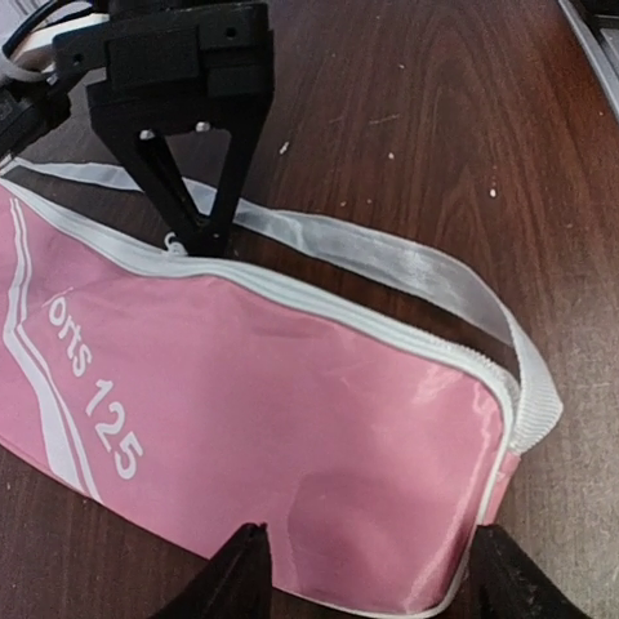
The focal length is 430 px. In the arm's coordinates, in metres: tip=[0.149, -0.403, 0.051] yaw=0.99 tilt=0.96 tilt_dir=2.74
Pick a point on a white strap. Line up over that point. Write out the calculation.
White strap: pixel (415, 270)
Spot straight below the gripper: (391, 546)
Error right in the picture ~ 0.011 m
Error up in the picture ~ 0.097 m
Picture right, in the arm's axes = (cos(yaw), sin(yaw)) = (cos(0.99), sin(0.99)) = (0.549, 0.836)
Picture up, in the arm's axes = (-sin(yaw), cos(yaw)) = (-0.836, 0.549)
Move = error right * picture right + error up * picture up = 0.011 * (0.549, 0.836) + 0.097 * (-0.836, 0.549) = (-0.075, 0.062) m
Goal = tip + move = (0.149, -0.403) + (-0.075, 0.062) = (0.074, -0.341) m
Length of the move = sqrt((-0.075)**2 + 0.062**2) = 0.097 m
Lined up before the move (within 0.02 m)? 0.097 >= 0.02, so no
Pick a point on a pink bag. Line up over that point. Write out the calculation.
Pink bag: pixel (206, 396)
Spot straight below the gripper: (391, 546)
Error right in the picture ~ -0.067 m
Error up in the picture ~ 0.052 m
Picture right, in the arm's axes = (cos(yaw), sin(yaw)) = (cos(0.99), sin(0.99)) = (0.549, 0.836)
Picture up, in the arm's axes = (-sin(yaw), cos(yaw)) = (-0.836, 0.549)
Move = error right * picture right + error up * picture up = -0.067 * (0.549, 0.836) + 0.052 * (-0.836, 0.549) = (-0.080, -0.027) m
Goal = tip + move = (0.149, -0.403) + (-0.080, -0.027) = (0.069, -0.430) m
Length of the move = sqrt((-0.080)**2 + (-0.027)**2) = 0.084 m
Lined up before the move (within 0.02 m)? 0.084 >= 0.02, so no
